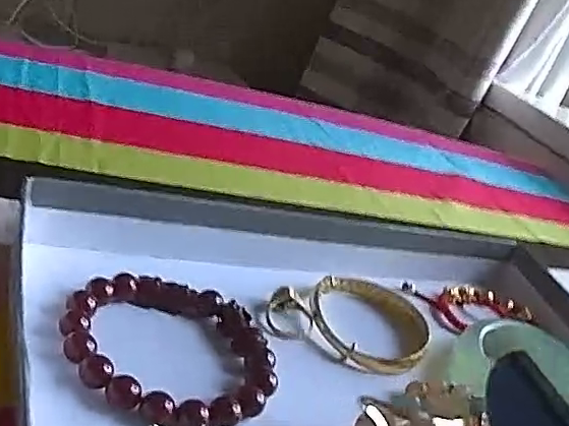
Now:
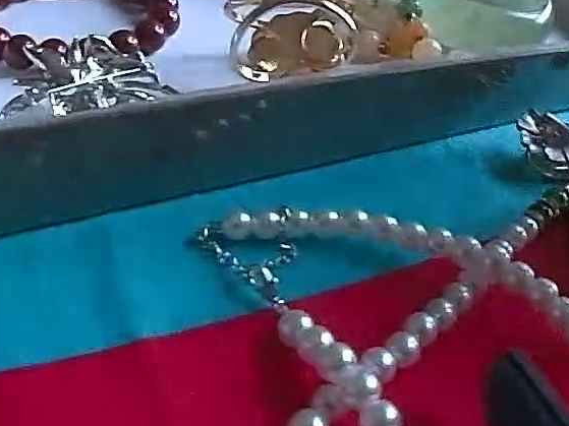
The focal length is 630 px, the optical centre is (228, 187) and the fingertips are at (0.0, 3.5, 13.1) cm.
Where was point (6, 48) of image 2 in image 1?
[110, 383]
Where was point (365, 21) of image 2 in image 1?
[440, 408]
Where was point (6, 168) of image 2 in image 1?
out of view
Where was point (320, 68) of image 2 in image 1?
out of view
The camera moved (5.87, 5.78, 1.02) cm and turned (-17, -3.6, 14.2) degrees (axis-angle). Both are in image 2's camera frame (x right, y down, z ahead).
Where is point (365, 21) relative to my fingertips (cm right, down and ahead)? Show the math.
Match in image 1: (440, 408)
Lens distortion: too large to triangulate
Depth by eye: about 23.1 cm
Right of the camera: about 5.3 cm
Down from the camera: about -6.4 cm
From the fingertips = (right, down, depth) - fingertips = (5.3, -6.4, 23.1) - (0.0, 3.5, 13.1) = (5.3, -9.9, 10.0) cm
Between the fingers? no
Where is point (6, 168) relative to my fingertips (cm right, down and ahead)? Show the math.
Match in image 1: out of view, so can't triangulate
Depth by eye: about 13.8 cm
Right of the camera: about -5.1 cm
Down from the camera: about -0.4 cm
From the fingertips = (right, down, depth) - fingertips = (-5.1, -0.4, 13.8) - (0.0, 3.5, 13.1) = (-5.1, -3.9, 0.7) cm
Between the fingers? no
